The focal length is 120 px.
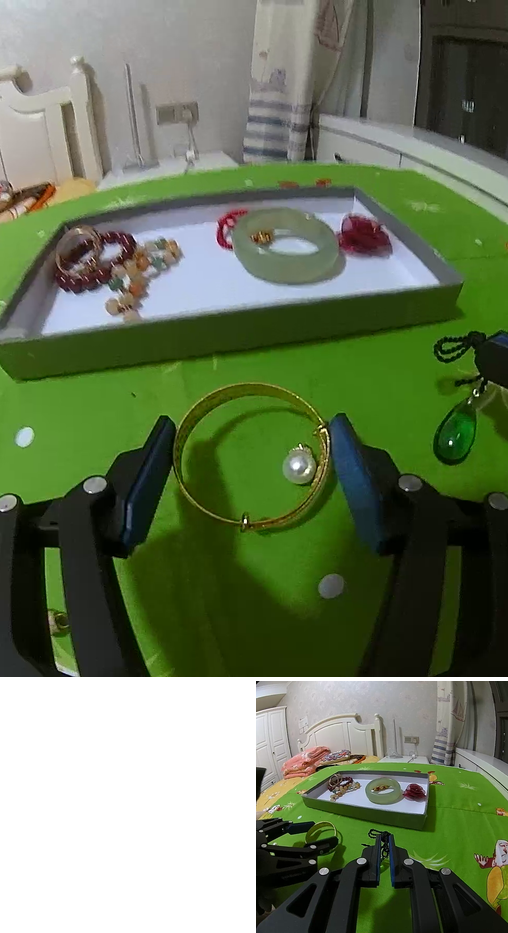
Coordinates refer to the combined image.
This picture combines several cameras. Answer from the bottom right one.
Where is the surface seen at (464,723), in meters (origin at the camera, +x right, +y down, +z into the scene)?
(0.597, -0.615, 0.548)

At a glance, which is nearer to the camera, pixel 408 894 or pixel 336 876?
pixel 336 876

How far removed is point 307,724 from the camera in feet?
4.43

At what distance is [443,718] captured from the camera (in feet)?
2.41

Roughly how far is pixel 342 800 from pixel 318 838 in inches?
4.45

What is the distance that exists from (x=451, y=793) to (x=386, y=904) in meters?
0.27

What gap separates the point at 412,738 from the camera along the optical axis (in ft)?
3.91

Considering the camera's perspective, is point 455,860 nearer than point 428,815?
Yes

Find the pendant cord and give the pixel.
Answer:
(385, 834)

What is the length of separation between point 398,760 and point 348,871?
1214mm

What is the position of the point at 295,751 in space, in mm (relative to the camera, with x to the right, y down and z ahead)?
(-1727, -1102, 1725)

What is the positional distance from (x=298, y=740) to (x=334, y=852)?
7.747 feet

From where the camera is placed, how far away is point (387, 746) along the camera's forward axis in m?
1.33

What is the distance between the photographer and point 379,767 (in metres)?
0.46

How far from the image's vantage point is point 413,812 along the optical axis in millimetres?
213

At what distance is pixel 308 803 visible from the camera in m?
0.26

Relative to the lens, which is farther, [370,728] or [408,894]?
[370,728]

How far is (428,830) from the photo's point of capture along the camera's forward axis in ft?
0.58
